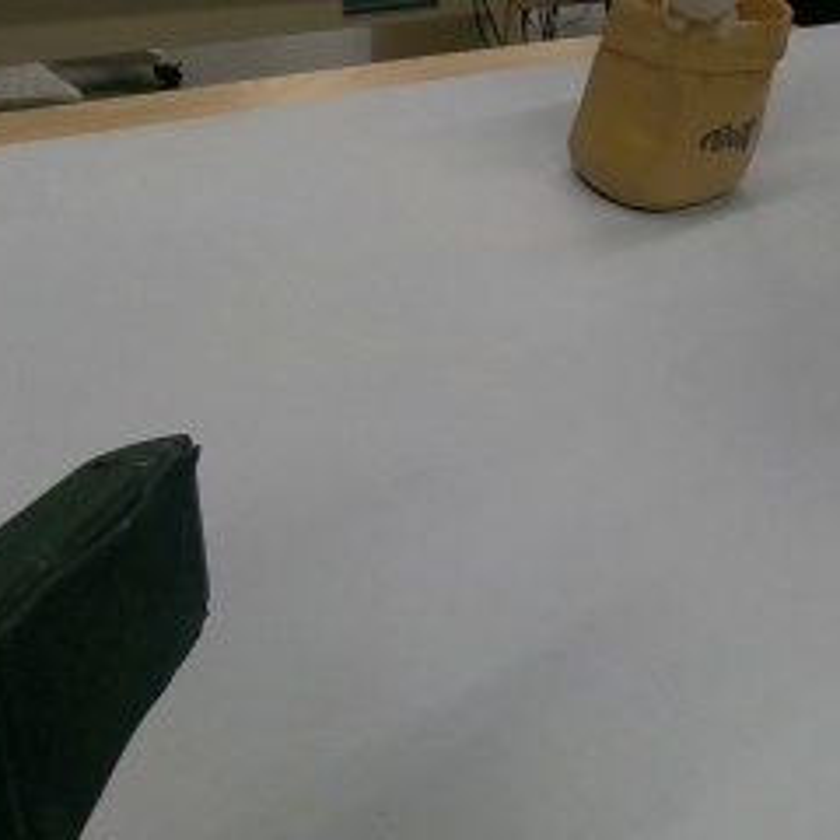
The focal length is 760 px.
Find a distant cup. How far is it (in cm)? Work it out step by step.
Position in the image: (673, 106)
Endpoints: (592, 69), (759, 120)
Size in the image = sqrt((759 - 592)^2 + (120 - 69)^2) = 175 px
Physical size ≈ 7.4 cm
Depth = focal length * physical size / size in the image = 760 * 7.4 / 175 = 32.1 cm
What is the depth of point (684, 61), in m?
0.292
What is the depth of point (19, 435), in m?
0.208
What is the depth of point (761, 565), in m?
0.194
